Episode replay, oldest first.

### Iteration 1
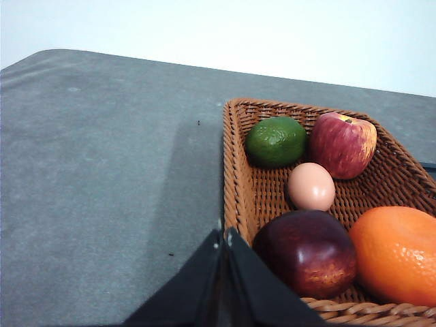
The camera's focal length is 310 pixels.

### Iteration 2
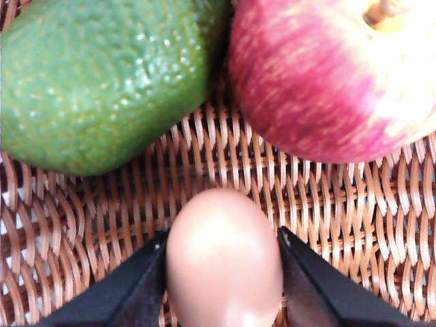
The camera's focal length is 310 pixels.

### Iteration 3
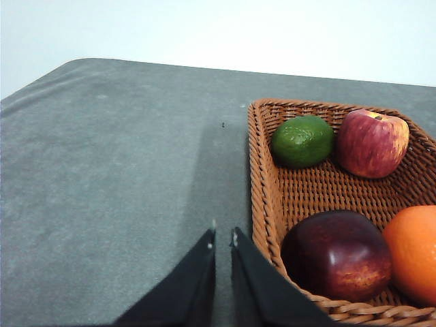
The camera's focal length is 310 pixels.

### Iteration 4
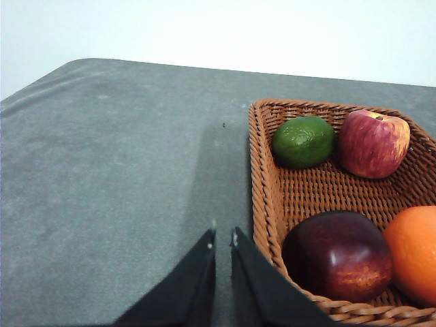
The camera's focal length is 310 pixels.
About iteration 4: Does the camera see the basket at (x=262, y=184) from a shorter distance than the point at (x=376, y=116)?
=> Yes
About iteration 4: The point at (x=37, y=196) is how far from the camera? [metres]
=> 0.309 metres
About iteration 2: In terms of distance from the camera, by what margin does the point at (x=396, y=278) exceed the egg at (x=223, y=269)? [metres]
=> 0.040 metres
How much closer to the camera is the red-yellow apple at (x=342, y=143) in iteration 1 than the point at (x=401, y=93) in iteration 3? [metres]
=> 0.334 metres
